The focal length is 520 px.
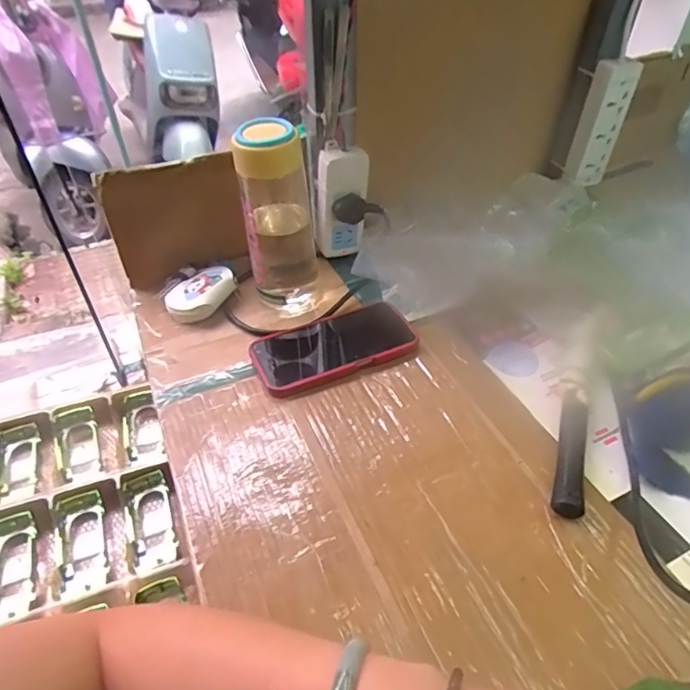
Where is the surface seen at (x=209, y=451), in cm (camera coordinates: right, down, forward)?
(-11.9, 9.3, 45.7)

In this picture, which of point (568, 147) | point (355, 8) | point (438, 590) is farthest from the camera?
point (568, 147)

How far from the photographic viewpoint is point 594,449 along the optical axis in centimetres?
45.6

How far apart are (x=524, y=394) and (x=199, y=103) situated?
2.30 metres

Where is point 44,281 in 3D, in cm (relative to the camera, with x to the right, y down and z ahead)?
(-122.7, -26.1, 213.4)

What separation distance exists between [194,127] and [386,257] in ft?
7.20

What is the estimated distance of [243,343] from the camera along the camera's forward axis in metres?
0.55

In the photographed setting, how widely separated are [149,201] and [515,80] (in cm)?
49.1

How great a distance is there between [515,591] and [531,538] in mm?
44

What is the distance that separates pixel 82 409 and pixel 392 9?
658 millimetres

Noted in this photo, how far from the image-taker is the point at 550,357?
0.53 meters

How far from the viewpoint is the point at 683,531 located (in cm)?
40.5

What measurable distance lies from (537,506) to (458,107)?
50.1 cm

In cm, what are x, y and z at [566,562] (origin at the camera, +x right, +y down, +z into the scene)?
(16.5, 16.2, 38.8)

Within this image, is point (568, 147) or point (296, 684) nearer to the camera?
point (296, 684)

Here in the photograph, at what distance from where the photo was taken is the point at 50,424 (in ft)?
2.47

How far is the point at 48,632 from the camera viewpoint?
1.025 ft

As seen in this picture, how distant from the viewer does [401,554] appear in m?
0.39

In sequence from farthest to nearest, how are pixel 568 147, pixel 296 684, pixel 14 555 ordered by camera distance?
pixel 568 147
pixel 14 555
pixel 296 684

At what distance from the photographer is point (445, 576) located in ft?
1.26

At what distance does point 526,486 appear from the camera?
17.08 inches

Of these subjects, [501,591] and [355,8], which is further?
[355,8]

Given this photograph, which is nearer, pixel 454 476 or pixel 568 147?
pixel 454 476
